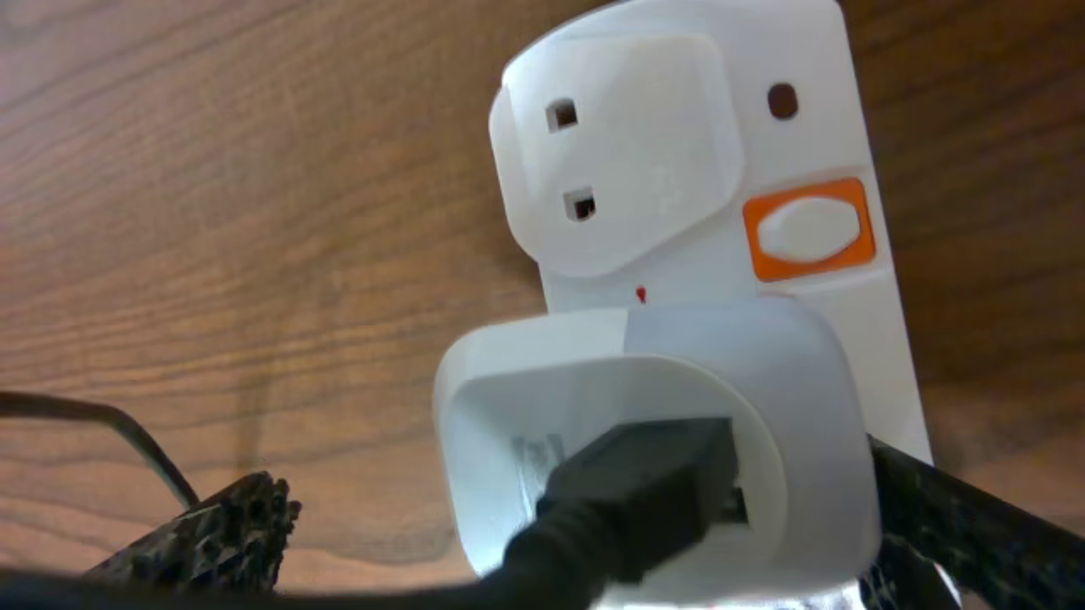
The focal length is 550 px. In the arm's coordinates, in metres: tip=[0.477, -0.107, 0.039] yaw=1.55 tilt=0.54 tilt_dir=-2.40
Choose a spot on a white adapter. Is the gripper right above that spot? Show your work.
White adapter: at (507, 399)
Going straight down, the gripper lands at: (536, 504)
Offset right in the picture ≈ -0.001 m
Offset up in the picture ≈ 0.020 m
Picture right, in the arm's axes = (cos(yaw), sin(yaw)) = (cos(1.55), sin(1.55)) = (0.021, 1.000)
Picture up, in the arm's axes = (-sin(yaw), cos(yaw)) = (-1.000, 0.021)
Move = offset right × picture right + offset up × picture up = -0.001 × (0.021, 1.000) + 0.020 × (-1.000, 0.021) = (-0.020, -0.001) m
Target = tip + move = (0.477, -0.107) + (-0.020, -0.001) = (0.457, -0.108) m
Length of the move = √((-0.020)² + (-0.001)²) = 0.02002 m
Lined up (within 0.02 m)? 0.02002 ≥ 0.02, so no
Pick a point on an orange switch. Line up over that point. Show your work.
Orange switch: at (811, 229)
Going straight down, the gripper lands at: (536, 504)
Offset right in the picture ≈ 0.043 m
Offset up in the picture ≈ 0.049 m
Picture right, in the arm's axes = (cos(yaw), sin(yaw)) = (cos(1.55), sin(1.55)) = (0.021, 1.000)
Picture up, in the arm's axes = (-sin(yaw), cos(yaw)) = (-1.000, 0.021)
Move = offset right × picture right + offset up × picture up = 0.043 × (0.021, 1.000) + 0.049 × (-1.000, 0.021) = (-0.048, 0.044) m
Target = tip + move = (0.477, -0.107) + (-0.048, 0.044) = (0.429, -0.063) m
Length of the move = √((-0.048)² + 0.044²) = 0.065 m
Lined up before the move (within 0.02 m)? 0.065 ≥ 0.02, so no
